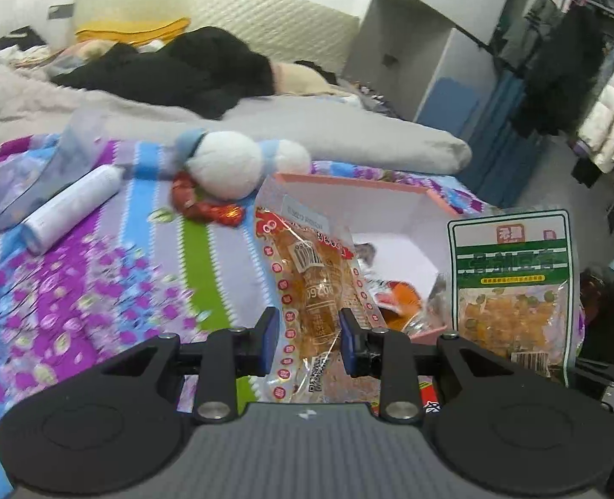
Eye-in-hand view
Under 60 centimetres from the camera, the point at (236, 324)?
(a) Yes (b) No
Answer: a
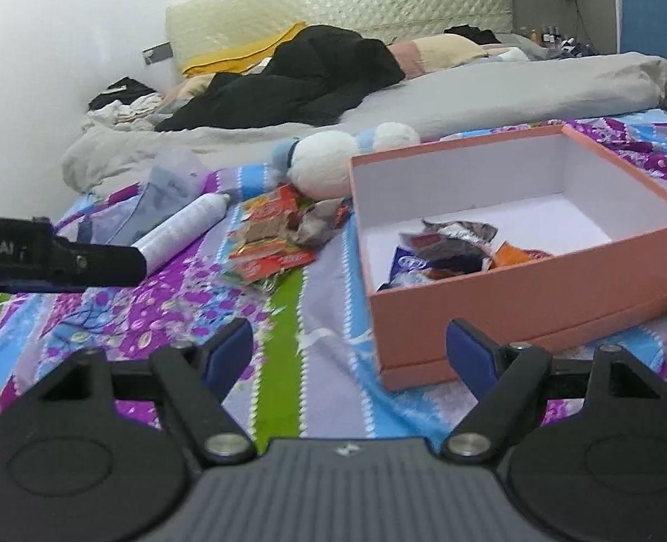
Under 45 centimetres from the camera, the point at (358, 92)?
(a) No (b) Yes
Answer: a
